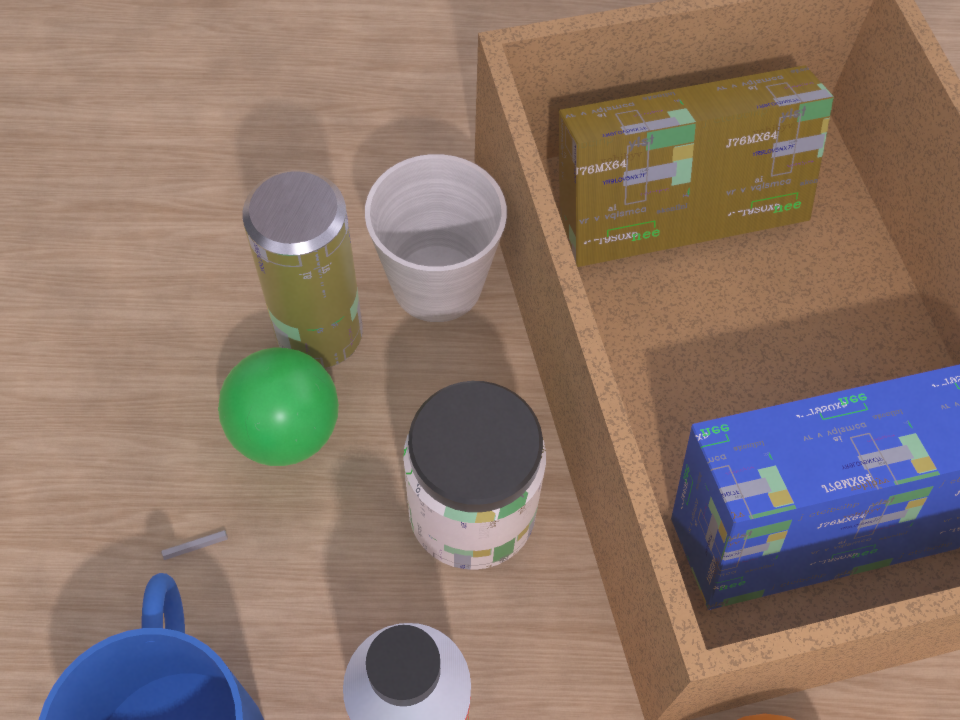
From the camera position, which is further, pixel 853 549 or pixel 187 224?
pixel 187 224

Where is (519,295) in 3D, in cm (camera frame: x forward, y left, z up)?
(70.1, -2.4, 4.0)

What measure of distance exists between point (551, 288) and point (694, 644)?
0.203 meters

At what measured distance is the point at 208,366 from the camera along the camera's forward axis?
27.08 inches

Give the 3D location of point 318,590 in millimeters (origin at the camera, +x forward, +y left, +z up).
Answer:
(625, 89, -127)

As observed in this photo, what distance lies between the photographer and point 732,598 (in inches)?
23.89

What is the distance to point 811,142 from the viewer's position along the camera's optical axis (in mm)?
686

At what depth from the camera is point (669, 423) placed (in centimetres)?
67.4

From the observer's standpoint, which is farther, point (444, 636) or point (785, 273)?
point (785, 273)

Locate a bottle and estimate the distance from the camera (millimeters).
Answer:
(407,676), 453 millimeters

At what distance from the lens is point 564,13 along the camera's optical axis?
0.828 meters

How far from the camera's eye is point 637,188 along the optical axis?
26.69 inches

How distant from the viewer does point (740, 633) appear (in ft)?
2.023

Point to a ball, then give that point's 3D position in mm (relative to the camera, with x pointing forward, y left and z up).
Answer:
(278, 406), at (607, 108, -25)

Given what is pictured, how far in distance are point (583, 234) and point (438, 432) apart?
19.3 centimetres

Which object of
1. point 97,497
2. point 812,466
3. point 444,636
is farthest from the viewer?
point 97,497

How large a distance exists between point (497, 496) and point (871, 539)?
0.203 meters

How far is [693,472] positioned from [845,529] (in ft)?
0.264

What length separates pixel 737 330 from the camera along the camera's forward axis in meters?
0.704
